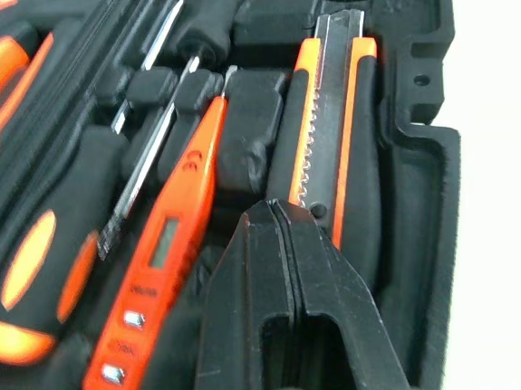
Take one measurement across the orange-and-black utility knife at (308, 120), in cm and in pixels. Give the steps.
True span ≈ 2.3 cm
Edge pixels: (283, 114), (351, 130)
Span in pixels = sqrt((351 - 283)^2 + (130 - 114)^2) = 70 px
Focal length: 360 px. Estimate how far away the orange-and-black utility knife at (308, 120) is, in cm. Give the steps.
Depth = focal length * true span / span in pixels = 360 * 2.3 / 70 = 11.8 cm
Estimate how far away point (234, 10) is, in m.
0.157
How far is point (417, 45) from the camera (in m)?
0.122
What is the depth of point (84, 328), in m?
0.106
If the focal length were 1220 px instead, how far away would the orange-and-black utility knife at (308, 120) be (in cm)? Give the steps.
Depth = focal length * true span / span in pixels = 1220 * 2.3 / 70 = 40.1 cm
